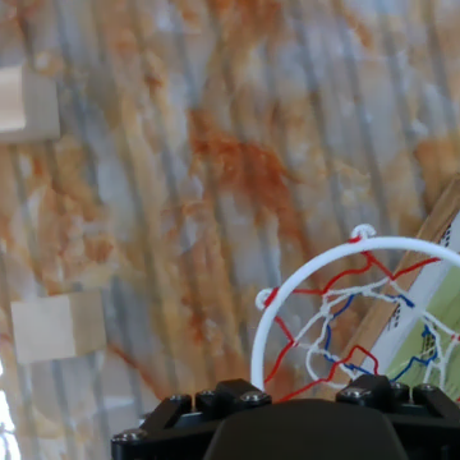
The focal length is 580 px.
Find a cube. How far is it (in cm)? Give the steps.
Position in the image: (60, 332)
Edge pixels: (54, 296), (63, 358)
Size in the image = √((63 - 54)² + (358 - 296)²) = 63 px
Physical size ≈ 5.8 cm
Distance from the camera = focal length · physical size / size in the image = 580 · 5.8 / 63 = 53.4 cm
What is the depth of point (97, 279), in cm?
59.6
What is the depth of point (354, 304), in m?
0.56
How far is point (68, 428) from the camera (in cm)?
60.1
